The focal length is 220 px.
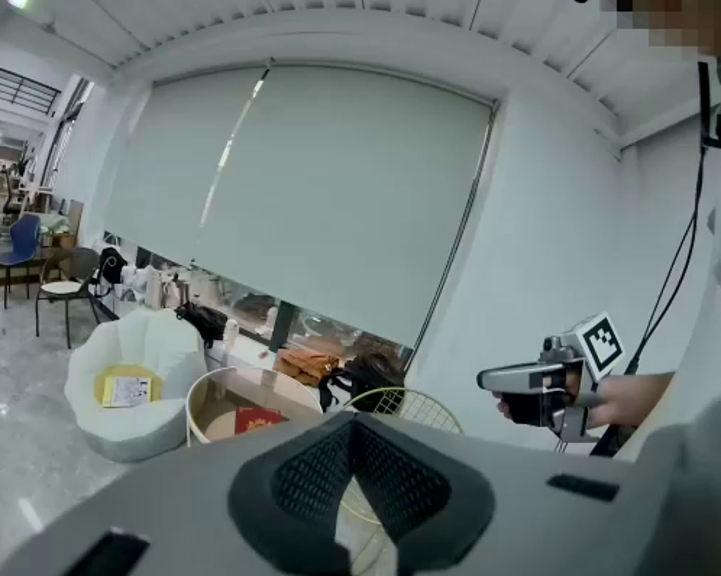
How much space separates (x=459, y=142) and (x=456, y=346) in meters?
1.278

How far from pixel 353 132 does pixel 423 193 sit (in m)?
0.610

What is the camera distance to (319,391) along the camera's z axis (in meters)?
1.164

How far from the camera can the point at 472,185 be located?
124.1 cm

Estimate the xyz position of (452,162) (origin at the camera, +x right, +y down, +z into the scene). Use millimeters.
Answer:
(576, -800, 1252)

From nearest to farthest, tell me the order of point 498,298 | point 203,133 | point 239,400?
point 498,298
point 239,400
point 203,133

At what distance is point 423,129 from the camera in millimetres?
1261

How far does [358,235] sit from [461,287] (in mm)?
654

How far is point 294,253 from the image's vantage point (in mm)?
1344

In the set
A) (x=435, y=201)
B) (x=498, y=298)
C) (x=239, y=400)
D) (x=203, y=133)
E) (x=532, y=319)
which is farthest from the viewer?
(x=203, y=133)

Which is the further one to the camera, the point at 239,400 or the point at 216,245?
the point at 216,245

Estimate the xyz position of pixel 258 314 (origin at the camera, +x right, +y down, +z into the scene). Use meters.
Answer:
(-0.946, 0.236, 1.894)

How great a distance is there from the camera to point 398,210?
1282 millimetres

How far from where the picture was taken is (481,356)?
0.731m

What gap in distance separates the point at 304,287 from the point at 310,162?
816 mm

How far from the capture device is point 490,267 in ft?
2.892

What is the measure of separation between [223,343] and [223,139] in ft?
5.098

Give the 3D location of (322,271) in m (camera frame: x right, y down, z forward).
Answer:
(-0.234, -0.104, 1.327)

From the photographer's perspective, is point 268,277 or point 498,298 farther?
point 268,277

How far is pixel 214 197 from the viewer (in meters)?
1.400

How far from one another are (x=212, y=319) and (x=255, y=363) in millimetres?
431

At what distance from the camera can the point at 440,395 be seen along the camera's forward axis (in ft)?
2.835

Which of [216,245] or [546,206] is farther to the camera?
[216,245]
